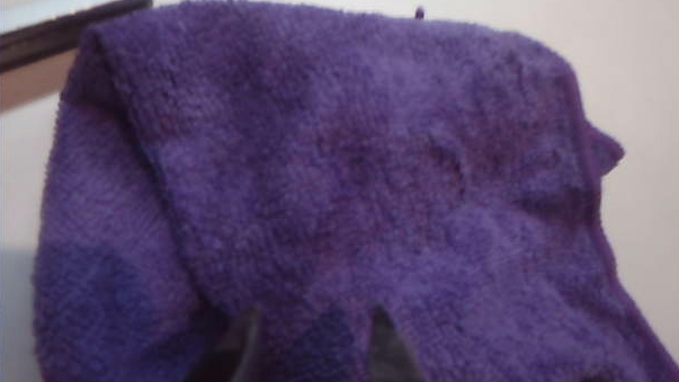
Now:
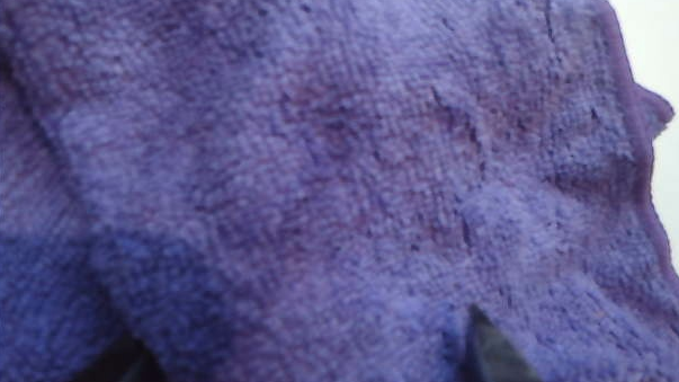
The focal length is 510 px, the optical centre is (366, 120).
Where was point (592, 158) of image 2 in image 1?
[552, 187]
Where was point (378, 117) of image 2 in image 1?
[389, 154]
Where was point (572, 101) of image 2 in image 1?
[538, 143]
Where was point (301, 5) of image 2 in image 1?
[333, 71]
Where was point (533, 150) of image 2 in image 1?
[505, 179]
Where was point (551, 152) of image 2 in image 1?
[519, 181]
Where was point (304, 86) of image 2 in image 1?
[334, 131]
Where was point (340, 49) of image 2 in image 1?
[361, 103]
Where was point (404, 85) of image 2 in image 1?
[408, 130]
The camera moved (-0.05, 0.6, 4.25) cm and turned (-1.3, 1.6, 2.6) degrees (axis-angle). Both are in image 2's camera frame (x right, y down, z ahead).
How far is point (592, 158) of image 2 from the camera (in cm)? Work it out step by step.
Match in image 1: (552, 187)
Lens distortion: small
Without the rotation = (552, 187) rotated by (1.3, -1.6, -2.6) degrees = (538, 167)
Shift in x = 538 - 592 = -54 px
Pixels from centre = 538 - 366 = 172 px
Depth = (focal length * move right - pixels from centre * move ahead) / shift = (510 * (-0.05) - 172 * 4.25) / (-54) = (-25.5 - 731) / (-54) = -756.5 / (-54) = 14.0 cm
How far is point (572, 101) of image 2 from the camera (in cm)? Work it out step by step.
Match in image 1: (538, 143)
Lens distortion: small
Without the rotation = (538, 143) rotated by (1.3, -1.6, -2.6) degrees = (523, 124)
Shift in x = 523 - 572 = -49 px
Pixels from centre = 523 - 366 = 157 px
Depth = (focal length * move right - pixels from centre * move ahead) / shift = (510 * (-0.05) - 157 * 4.25) / (-49) = (-25.5 - 667.25) / (-49) = -692.75 / (-49) = 14.1 cm
